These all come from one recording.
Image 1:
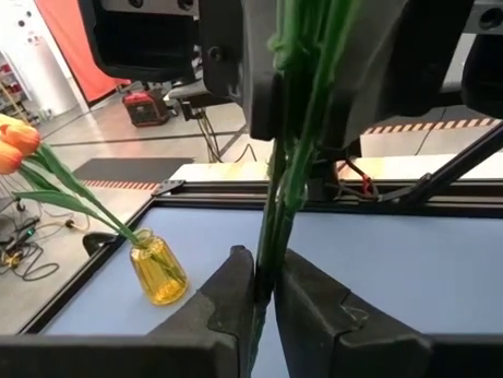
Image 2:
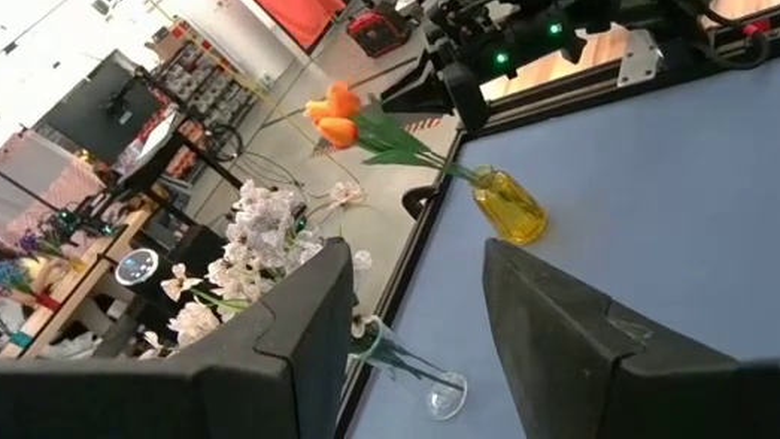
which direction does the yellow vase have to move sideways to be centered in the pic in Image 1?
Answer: right
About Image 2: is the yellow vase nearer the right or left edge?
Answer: right
